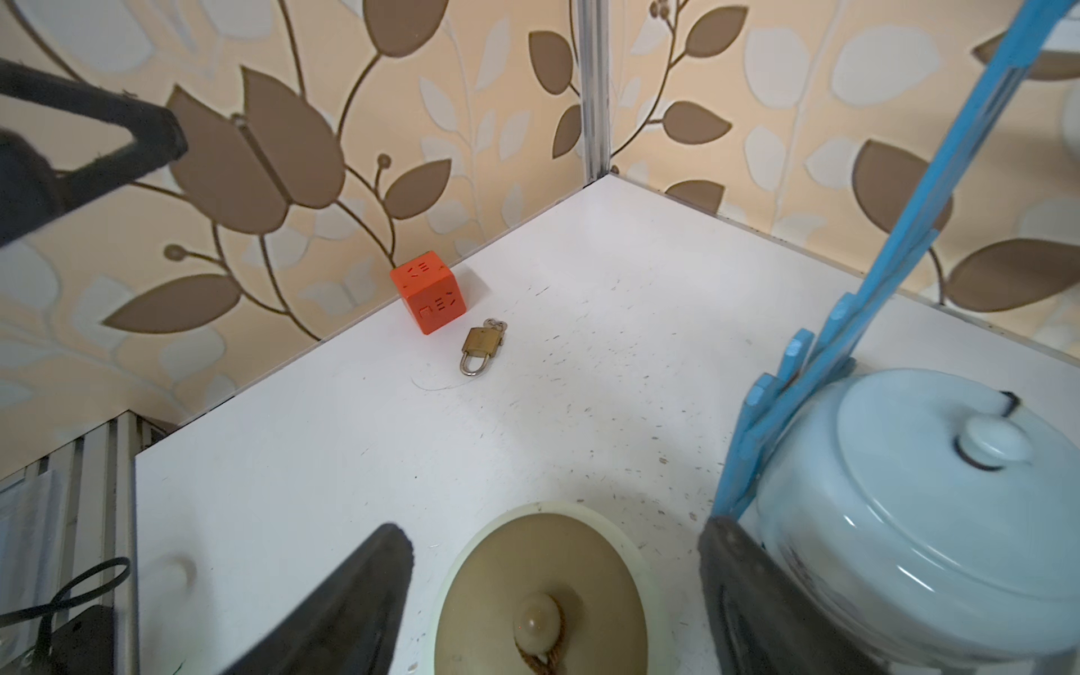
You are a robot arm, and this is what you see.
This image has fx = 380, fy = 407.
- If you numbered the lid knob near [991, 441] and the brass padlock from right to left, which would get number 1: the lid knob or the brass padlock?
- the lid knob
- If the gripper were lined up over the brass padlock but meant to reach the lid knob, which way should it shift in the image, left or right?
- right
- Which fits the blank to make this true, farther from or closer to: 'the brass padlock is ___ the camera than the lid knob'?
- farther from
